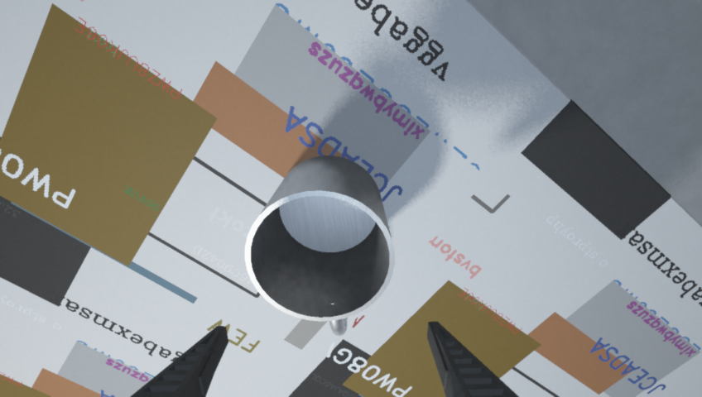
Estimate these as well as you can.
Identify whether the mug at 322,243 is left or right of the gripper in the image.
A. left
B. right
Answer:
A
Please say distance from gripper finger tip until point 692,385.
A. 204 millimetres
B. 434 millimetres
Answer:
B
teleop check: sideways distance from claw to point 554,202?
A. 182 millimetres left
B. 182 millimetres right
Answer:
B
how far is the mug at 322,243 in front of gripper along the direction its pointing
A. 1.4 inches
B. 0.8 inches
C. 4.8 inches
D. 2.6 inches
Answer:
C
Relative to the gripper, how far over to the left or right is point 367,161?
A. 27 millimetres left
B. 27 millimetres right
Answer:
B
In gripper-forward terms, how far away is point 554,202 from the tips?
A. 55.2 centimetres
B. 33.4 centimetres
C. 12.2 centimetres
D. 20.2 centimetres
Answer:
C
